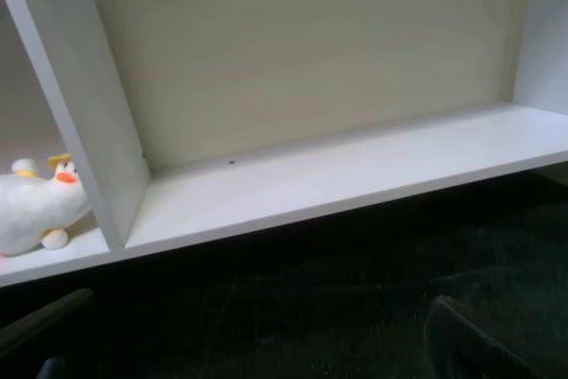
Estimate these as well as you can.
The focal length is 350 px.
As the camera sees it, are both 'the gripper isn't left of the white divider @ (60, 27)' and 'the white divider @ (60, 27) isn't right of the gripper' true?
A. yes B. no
A
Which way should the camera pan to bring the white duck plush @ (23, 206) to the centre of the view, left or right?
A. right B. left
B
